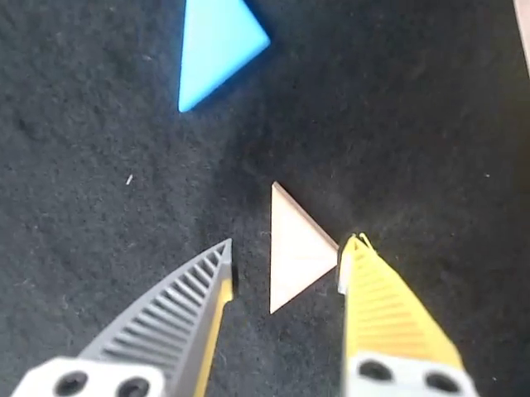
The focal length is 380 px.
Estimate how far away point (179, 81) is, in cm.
11.8
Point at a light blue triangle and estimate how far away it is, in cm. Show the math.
Position in the image: (217, 45)
Endpoints: (181, 54), (253, 58)
Apparent size = sqrt((253 - 181)^2 + (58 - 54)^2) = 72 px
Physical size: about 2.0 cm
Depth = focal length * physical size / apparent size = 380 * 2.0 / 72 = 10.6 cm
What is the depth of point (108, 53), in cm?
11.6
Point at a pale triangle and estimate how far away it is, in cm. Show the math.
Position in the image: (297, 252)
Endpoints: (271, 247), (338, 248)
Apparent size = sqrt((338 - 271)^2 + (248 - 247)^2) = 67 px
Physical size: about 2.4 cm
Depth = focal length * physical size / apparent size = 380 * 2.4 / 67 = 13.6 cm
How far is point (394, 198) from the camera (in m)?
0.126
